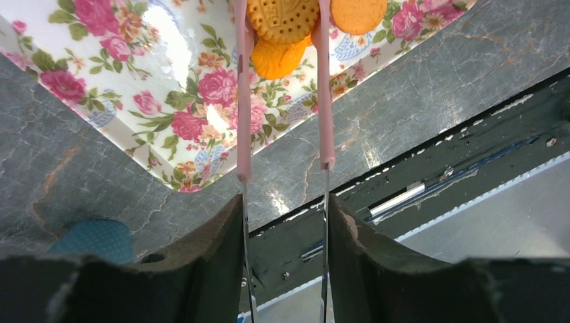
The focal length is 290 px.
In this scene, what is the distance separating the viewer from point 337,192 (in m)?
0.315

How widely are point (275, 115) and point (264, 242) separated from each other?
0.506 ft

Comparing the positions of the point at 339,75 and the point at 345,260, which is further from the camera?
the point at 339,75

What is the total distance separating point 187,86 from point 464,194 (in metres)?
0.339

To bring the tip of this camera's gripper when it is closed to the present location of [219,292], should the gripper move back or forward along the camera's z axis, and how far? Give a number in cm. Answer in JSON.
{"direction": "back", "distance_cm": 6.1}

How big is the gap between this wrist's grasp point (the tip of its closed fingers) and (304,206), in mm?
169

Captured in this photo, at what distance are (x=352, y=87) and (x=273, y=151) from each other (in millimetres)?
89

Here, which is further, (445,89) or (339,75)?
(445,89)

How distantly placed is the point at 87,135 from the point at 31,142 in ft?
0.130

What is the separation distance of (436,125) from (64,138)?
1.084 ft

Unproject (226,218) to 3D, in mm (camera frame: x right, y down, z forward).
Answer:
(-24, 21, 108)

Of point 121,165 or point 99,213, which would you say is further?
point 99,213

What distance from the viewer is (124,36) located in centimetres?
19.1

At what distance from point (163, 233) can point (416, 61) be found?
0.948ft

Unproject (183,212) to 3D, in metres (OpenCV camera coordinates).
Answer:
(-0.103, 0.049, 0.283)

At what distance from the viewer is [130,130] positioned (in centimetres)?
22.5

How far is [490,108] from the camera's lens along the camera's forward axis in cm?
30.1

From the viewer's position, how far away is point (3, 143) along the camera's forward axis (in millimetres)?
213

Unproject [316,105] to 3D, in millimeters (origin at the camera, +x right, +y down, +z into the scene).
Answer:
(22, -47, 238)

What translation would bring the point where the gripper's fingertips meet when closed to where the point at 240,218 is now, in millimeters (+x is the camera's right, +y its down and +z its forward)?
(-19, 5, -24)

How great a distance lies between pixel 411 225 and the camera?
0.365m

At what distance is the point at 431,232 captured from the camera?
385 millimetres

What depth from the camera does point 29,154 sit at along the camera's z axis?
0.727 feet

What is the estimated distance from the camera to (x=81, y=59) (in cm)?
19.3

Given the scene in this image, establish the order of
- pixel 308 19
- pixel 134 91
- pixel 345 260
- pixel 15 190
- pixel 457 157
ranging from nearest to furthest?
pixel 345 260
pixel 308 19
pixel 134 91
pixel 15 190
pixel 457 157

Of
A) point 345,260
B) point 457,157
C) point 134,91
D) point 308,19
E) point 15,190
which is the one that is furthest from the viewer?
point 457,157

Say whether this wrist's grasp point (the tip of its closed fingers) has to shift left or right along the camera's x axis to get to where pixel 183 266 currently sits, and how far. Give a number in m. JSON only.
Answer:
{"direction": "left", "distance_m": 0.021}
